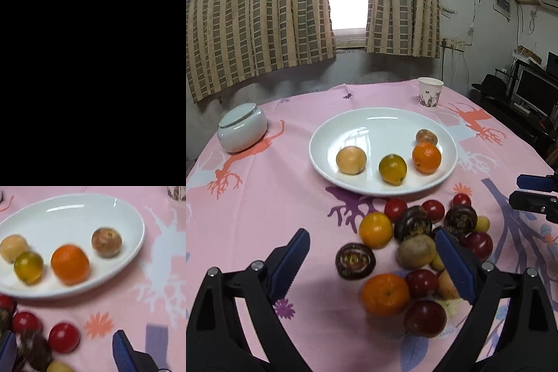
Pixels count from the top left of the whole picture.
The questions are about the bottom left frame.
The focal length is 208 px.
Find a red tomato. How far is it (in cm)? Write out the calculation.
Position in the image: (64, 337)
Endpoints: (57, 352), (71, 323)
Size in the image = √((71 - 57)² + (352 - 323)²) = 32 px
Actual size ≈ 3.2 cm
Depth = focal length × actual size / size in the image = 208 × 3.2 / 32 = 20.8 cm
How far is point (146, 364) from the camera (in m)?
0.085
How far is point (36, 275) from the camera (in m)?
0.255
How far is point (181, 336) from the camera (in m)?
0.181
